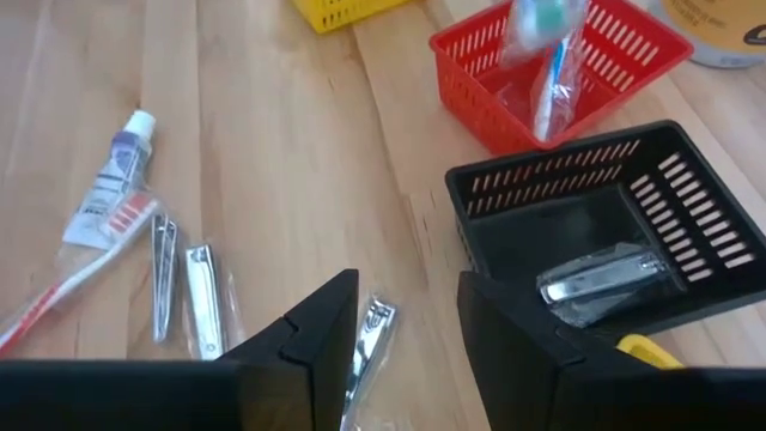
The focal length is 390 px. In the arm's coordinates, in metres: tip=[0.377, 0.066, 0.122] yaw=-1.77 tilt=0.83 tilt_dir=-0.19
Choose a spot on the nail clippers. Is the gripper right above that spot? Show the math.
Nail clippers: pixel (374, 333)
Spot straight below the gripper: (399, 353)
Error right in the image ≈ -0.014 m
Error up in the image ≈ 0.010 m
Image right, in the arm's axes = (cos(yaw), sin(yaw)) = (cos(-1.77), sin(-1.77)) = (-0.198, -0.980)
Image up, in the arm's axes = (-sin(yaw), cos(yaw)) = (0.980, -0.198)
Move = error right · image right + error up · image up = -0.014 · (-0.198, -0.980) + 0.010 · (0.980, -0.198) = (0.013, 0.012) m
Goal = tip + move = (0.377, 0.066) + (0.013, 0.012) = (0.390, 0.078) m
Length of the move = √(0.013² + 0.012²) = 0.018 m
Lined up (within 0.02 m)? 0.018 < 0.02, so yes
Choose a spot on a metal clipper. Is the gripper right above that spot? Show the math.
Metal clipper: pixel (594, 281)
Spot straight below the gripper: (399, 353)
Error right in the image ≈ 0.122 m
Error up in the image ≈ 0.040 m
Image right, in the arm's axes = (cos(yaw), sin(yaw)) = (cos(-1.77), sin(-1.77)) = (-0.198, -0.980)
Image up, in the arm's axes = (-sin(yaw), cos(yaw)) = (0.980, -0.198)
Move = error right · image right + error up · image up = 0.122 · (-0.198, -0.980) + 0.040 · (0.980, -0.198) = (0.015, -0.127) m
Goal = tip + move = (0.377, 0.066) + (0.015, -0.127) = (0.392, -0.061) m
Length of the move = √(0.015² + (-0.127)²) = 0.128 m
Lined up (within 0.02 m)? 0.128 ≥ 0.02, so no
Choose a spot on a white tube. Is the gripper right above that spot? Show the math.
White tube: pixel (114, 180)
Spot straight below the gripper: (399, 353)
Error right in the image ≈ -0.192 m
Error up in the image ≈ 0.109 m
Image right, in the arm's axes = (cos(yaw), sin(yaw)) = (cos(-1.77), sin(-1.77)) = (-0.198, -0.980)
Image up, in the arm's axes = (-sin(yaw), cos(yaw)) = (0.980, -0.198)
Move = error right · image right + error up · image up = -0.192 · (-0.198, -0.980) + 0.109 · (0.980, -0.198) = (0.145, 0.167) m
Goal = tip + move = (0.377, 0.066) + (0.145, 0.167) = (0.522, 0.233) m
Length of the move = √(0.145² + 0.167²) = 0.221 m
Lined up (within 0.02 m)? 0.221 ≥ 0.02, so no
